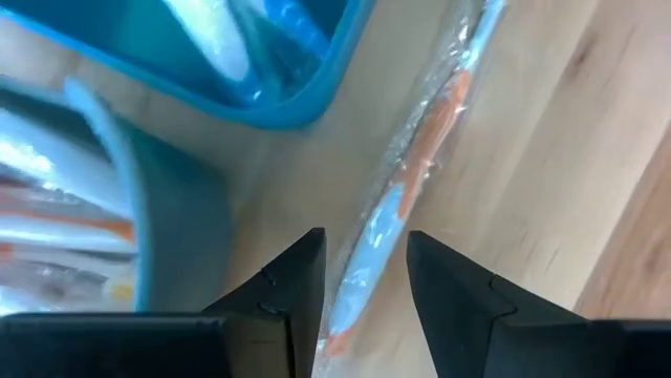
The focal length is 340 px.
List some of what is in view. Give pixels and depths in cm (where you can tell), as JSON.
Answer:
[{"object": "wrapped orange-and-white toothbrush", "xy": [421, 155], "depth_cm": 13.0}, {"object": "blue bin", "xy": [314, 95]}, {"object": "grey bin", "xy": [179, 210]}]

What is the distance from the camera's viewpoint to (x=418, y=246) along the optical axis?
9.2 centimetres

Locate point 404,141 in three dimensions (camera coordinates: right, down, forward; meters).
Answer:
(0.026, -0.019, 0.130)

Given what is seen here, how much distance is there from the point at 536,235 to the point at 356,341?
0.080 m

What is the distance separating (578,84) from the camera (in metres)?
0.127

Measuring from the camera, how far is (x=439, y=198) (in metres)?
0.130

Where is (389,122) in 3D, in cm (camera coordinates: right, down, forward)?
(2.0, -2.7, 13.1)

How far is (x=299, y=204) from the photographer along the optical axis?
13.2 centimetres

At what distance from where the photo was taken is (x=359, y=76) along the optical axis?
13.1 cm

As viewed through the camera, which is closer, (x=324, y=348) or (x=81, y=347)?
(x=81, y=347)

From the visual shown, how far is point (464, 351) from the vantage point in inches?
2.71

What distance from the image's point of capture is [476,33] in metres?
0.128

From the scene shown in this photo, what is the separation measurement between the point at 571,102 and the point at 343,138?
0.088m

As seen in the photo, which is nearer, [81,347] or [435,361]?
[81,347]

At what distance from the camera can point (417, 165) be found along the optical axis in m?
0.130

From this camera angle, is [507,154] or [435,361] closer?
[435,361]

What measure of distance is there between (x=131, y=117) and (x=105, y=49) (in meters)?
0.028

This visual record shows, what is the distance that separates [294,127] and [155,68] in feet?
0.199
